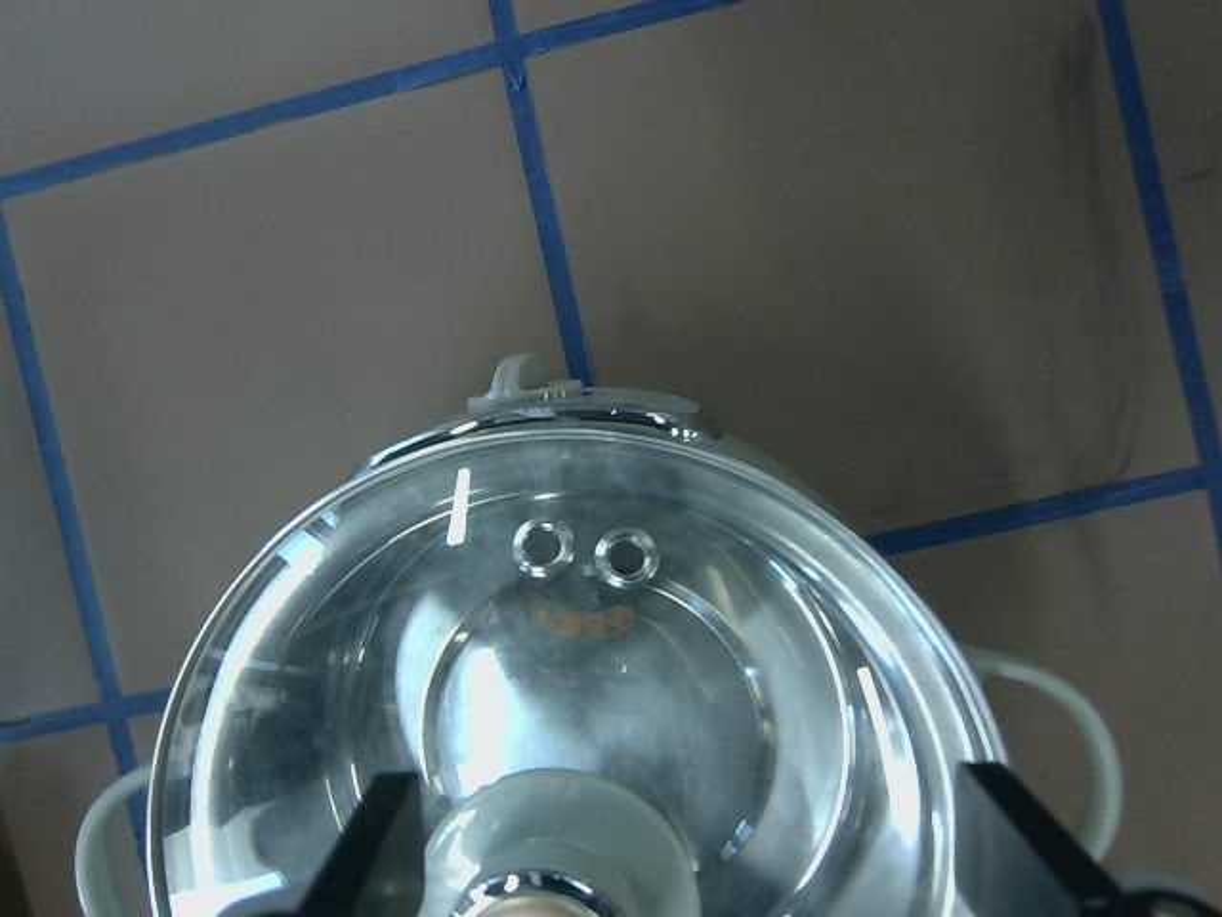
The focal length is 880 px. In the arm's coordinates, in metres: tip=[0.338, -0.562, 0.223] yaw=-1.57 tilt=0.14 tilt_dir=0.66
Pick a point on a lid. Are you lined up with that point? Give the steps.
Lid: at (604, 600)
Going straight down, the gripper lands at: (688, 639)
Error right in the picture ≈ -0.028 m
Error up in the picture ≈ 0.014 m
Picture right, in the arm's axes = (cos(yaw), sin(yaw)) = (cos(-1.57), sin(-1.57)) = (0.001, -1.000)
Picture up, in the arm's axes = (-sin(yaw), cos(yaw)) = (1.000, 0.001)
Move = error right × picture right + error up × picture up = -0.028 × (0.001, -1.000) + 0.014 × (1.000, 0.001) = (0.014, 0.028) m
New position = tip + move = (0.338, -0.562) + (0.014, 0.028) = (0.352, -0.534) m
Length of the move = √(0.014² + 0.028²) = 0.031 m
Lined up (within 0.02 m)? 0.031 ≥ 0.02, so no
